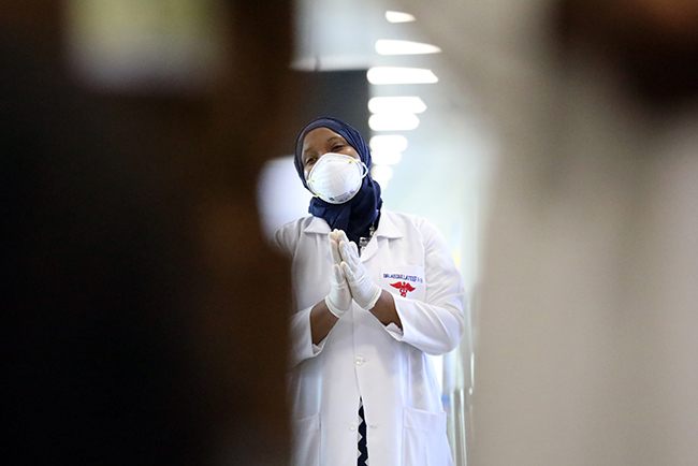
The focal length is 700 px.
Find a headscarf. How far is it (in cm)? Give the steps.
Location: (360, 202)
Edge pixels: (323, 117), (358, 244)
Span in pixels = √((358 − 323)² + (244 − 117)²) = 132 px
True span ≈ 32.8 cm
Depth = focal length × true span / span in pixels = 700 × 32.8 / 132 = 173.9 cm
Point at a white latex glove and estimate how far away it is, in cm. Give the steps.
Location: (337, 286)
Edge pixels: (331, 237), (339, 317)
Span in pixels = √((339 − 331)² + (317 − 237)²) = 80 px
True span ≈ 19.4 cm
Depth = focal length × true span / span in pixels = 700 × 19.4 / 80 = 169.7 cm
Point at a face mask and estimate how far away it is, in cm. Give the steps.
Location: (336, 177)
Edge pixels: (308, 187), (366, 168)
Span in pixels = √((366 − 308)² + (187 − 168)²) = 61 px
True span ≈ 14.7 cm
Depth = focal length × true span / span in pixels = 700 × 14.7 / 61 = 168.7 cm
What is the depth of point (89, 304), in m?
1.25
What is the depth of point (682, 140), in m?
1.73
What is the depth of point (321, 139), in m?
1.66
